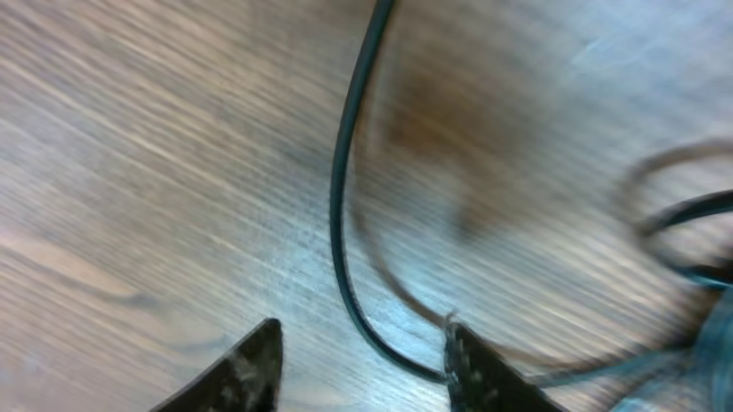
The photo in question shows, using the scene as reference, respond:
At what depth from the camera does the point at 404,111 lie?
4.22 inches

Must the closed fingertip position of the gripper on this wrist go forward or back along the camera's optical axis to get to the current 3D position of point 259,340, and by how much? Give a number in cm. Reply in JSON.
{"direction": "back", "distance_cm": 1.7}

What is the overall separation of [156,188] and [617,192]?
0.151 m

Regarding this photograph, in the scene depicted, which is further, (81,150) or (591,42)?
(81,150)

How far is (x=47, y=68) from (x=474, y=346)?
16.1 centimetres

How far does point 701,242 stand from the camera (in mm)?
103

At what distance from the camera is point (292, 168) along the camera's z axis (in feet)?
0.398

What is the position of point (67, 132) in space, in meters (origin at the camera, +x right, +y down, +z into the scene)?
(-0.110, -0.027, 0.134)

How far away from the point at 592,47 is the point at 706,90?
0.096ft

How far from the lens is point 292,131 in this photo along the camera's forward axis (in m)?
0.117

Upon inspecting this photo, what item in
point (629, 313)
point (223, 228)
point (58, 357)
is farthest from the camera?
point (58, 357)

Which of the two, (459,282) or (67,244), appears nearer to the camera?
(459,282)

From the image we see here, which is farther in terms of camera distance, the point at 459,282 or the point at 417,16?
the point at 459,282

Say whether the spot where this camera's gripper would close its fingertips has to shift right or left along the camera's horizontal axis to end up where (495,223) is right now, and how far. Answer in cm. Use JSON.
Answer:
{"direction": "right", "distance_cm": 4.0}

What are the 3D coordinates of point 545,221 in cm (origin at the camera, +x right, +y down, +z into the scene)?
(5.3, 0.4, 11.0)

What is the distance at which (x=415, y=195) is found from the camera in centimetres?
11.6

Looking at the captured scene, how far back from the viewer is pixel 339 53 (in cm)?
10.5

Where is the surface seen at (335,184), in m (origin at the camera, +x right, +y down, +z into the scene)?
(-0.010, -0.007, 0.118)

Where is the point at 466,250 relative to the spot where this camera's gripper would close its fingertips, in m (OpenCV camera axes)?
(0.032, -0.020, 0.024)

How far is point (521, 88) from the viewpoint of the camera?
0.325ft

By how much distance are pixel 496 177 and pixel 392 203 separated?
0.032 m

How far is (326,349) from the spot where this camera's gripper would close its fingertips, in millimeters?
58

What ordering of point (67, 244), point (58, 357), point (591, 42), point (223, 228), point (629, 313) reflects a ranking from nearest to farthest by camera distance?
point (591, 42)
point (629, 313)
point (223, 228)
point (67, 244)
point (58, 357)

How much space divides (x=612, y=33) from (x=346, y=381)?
0.145 metres

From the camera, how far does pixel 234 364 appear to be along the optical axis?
0.067m

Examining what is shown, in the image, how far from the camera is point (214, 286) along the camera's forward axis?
147mm

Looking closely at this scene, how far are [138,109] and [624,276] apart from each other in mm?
165
